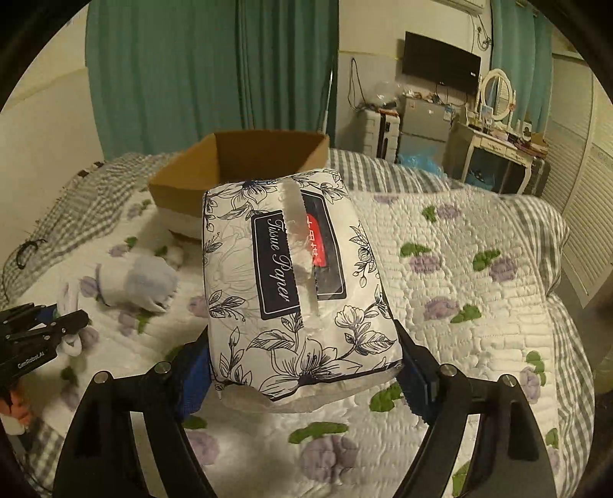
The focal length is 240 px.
distance the surface at (292,77) and the surface at (324,185)
Report lengths in centimetres. -> 224.2
If I'm looking through this camera, how far away is the surface at (470,283)? Report lengths in centimetres. -> 24.8
what's the real distance the surface at (451,156) to the surface at (488,171)
Report lengths in centimetres. -> 48.1
Range to the surface at (488,171)? Report lengths in centimetres. -> 165.8
Quick one: depth of the surface at (451,156)? Report lengths in centimetres. -> 165.2
Report the point-to-point distance between the surface at (470,283) and the surface at (192,428). Report lengths in centimetres. -> 35.2
Which is closest to the camera between the surface at (292,77) and the surface at (205,177)? -> surface at (205,177)
I'd like the distance from the camera to the surface at (324,185). Report lengths in centimetres. -> 11.8
